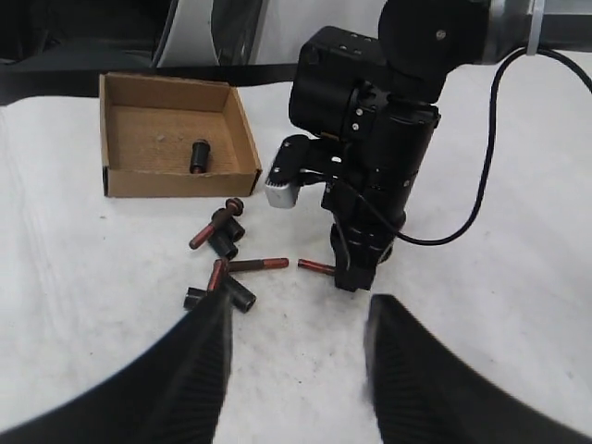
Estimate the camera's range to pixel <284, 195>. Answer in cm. 36 cm
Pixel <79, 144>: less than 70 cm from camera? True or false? true
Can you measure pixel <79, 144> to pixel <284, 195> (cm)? 26 cm
